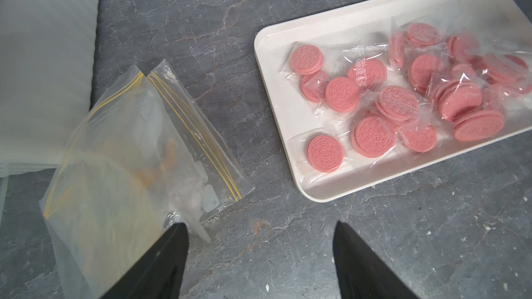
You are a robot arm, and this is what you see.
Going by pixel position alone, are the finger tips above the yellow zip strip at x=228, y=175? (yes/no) No.
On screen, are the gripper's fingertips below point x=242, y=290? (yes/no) No.
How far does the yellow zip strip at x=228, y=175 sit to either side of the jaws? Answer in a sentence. The lateral move that lines the hand up with the yellow zip strip at x=228, y=175 is 3.7 cm left.
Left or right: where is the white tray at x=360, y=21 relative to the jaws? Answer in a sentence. In this image, the white tray at x=360, y=21 sits on the gripper's right.
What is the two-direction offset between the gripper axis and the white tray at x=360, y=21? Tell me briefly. Move the gripper 15.7 cm right and 7.2 cm up.
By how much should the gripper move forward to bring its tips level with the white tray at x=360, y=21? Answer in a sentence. The white tray at x=360, y=21 lies ahead of the gripper tips, along the gripper axis, by 28.2 cm.
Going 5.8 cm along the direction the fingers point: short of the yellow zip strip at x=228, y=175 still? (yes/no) Yes
